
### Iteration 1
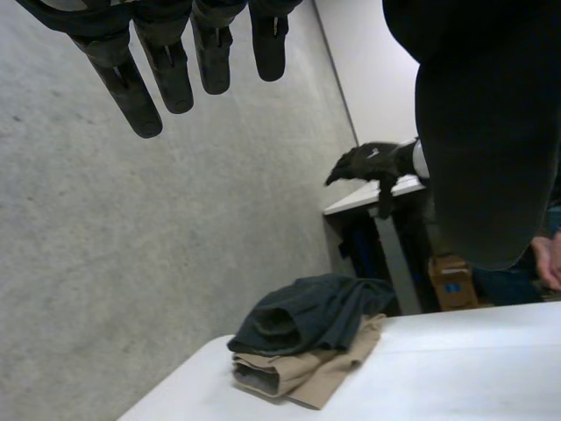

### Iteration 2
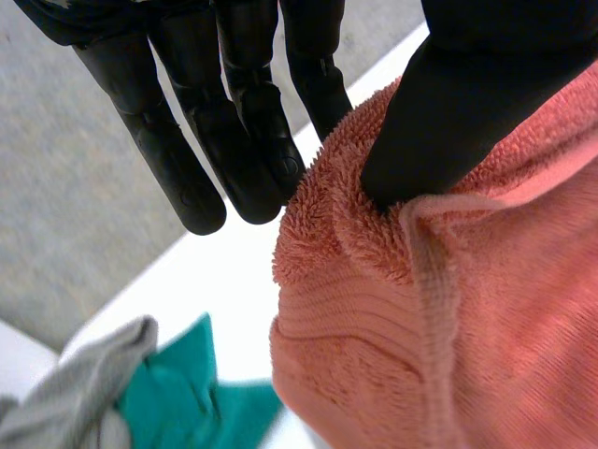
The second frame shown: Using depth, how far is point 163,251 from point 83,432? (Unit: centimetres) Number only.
39.6

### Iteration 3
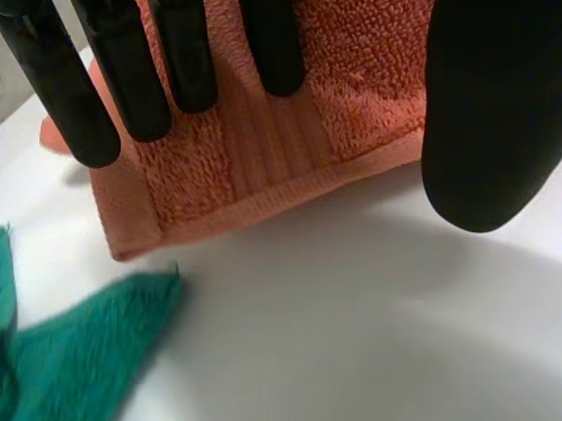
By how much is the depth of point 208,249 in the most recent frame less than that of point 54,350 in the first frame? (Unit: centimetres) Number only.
41.0
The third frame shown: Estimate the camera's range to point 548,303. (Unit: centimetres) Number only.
11.2
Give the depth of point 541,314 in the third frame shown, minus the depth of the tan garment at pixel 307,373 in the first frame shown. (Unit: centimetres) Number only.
-41.1
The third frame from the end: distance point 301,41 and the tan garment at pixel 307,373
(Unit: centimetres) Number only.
209.2
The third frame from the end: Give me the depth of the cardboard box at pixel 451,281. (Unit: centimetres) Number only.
166.3
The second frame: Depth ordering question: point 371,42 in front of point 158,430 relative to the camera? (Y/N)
N
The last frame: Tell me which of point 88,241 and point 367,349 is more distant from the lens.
point 88,241
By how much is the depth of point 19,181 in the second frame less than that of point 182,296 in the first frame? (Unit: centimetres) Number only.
31.6
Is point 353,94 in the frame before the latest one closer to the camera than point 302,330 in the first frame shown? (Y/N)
N
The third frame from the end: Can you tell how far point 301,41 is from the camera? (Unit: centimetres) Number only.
214.4
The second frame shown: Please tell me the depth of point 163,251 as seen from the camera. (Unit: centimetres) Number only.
66.9
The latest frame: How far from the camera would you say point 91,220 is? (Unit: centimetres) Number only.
24.6
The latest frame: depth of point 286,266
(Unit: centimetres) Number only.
15.8
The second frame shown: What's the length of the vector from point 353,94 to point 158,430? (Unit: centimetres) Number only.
62.5
